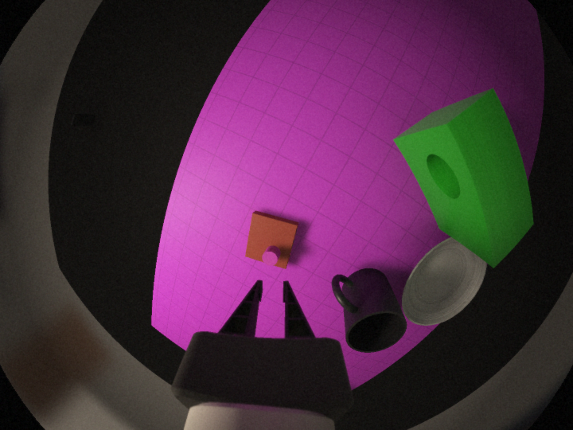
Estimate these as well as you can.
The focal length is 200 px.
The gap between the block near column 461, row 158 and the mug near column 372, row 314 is 11.0 cm.
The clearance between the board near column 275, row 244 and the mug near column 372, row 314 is 6.7 cm.
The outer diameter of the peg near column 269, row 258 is 2.1 cm.
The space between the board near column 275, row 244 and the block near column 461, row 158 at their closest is 16.9 cm.
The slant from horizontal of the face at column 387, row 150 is 0°.
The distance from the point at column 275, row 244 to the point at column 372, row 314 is 15.5 cm.
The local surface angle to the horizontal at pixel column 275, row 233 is 0°.
